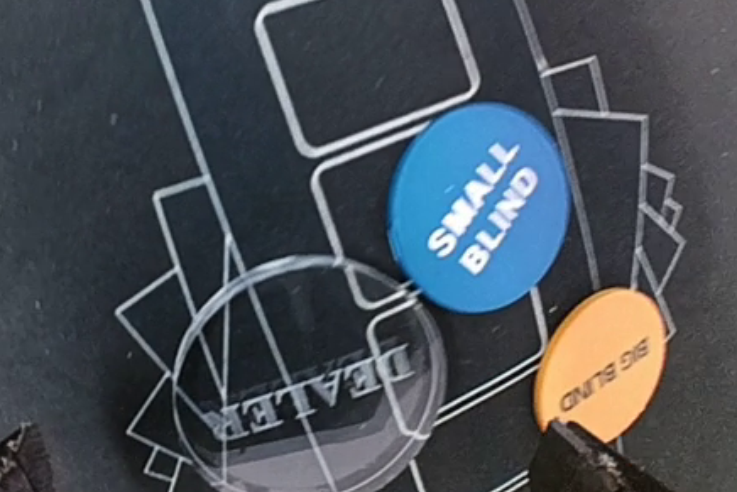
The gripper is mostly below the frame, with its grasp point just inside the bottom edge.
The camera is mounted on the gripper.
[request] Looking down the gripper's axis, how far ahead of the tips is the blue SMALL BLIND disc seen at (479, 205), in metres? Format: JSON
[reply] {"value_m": 0.049}
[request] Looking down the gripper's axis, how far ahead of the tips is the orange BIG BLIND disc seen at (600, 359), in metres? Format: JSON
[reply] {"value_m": 0.041}
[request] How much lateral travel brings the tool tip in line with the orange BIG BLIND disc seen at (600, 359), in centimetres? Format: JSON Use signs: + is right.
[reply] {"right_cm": 8.5}
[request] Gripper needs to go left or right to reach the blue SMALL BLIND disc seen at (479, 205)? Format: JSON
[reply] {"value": "right"}
